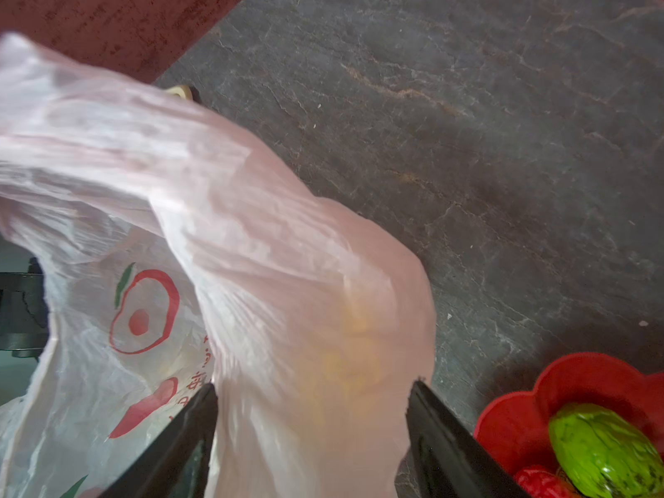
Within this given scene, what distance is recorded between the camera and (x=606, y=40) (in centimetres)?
37.5

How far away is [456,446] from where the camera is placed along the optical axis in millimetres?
71

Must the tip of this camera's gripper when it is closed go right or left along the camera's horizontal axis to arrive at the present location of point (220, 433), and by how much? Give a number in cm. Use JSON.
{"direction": "left", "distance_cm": 3.2}

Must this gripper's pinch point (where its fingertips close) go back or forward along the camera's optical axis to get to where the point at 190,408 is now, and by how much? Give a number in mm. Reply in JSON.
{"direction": "back", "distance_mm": 18}

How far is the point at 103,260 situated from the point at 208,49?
438mm

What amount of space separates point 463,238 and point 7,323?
48.2 cm

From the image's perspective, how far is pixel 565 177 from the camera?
1.150ft

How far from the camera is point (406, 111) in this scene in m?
0.386

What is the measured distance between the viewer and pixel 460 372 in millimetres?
324

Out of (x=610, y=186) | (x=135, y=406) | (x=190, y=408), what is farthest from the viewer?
(x=610, y=186)

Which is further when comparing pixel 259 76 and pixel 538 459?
pixel 259 76

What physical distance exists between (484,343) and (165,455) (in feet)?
1.113

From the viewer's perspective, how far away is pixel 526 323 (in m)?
0.328

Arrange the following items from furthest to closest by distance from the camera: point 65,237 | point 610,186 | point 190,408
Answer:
point 610,186
point 65,237
point 190,408

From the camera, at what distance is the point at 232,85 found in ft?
1.390

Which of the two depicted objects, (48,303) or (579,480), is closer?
(48,303)

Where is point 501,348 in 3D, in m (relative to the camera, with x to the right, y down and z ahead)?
(0.183, 0.101, 0.325)

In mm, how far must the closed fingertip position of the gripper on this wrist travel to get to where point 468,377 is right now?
287

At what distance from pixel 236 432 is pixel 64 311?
0.399 ft

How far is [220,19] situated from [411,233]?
455 millimetres

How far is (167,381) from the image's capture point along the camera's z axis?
20.1 centimetres

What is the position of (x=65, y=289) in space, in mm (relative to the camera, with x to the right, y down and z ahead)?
(-141, 20, 135)

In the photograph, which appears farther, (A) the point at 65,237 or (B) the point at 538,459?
(B) the point at 538,459

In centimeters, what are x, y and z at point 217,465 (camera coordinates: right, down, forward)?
(-4.0, 7.0, 9.5)

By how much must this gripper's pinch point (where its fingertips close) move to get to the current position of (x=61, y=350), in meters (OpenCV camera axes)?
(-0.144, 0.004, 0.049)

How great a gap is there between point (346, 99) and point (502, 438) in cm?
41.3

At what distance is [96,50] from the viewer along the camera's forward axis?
39.7cm
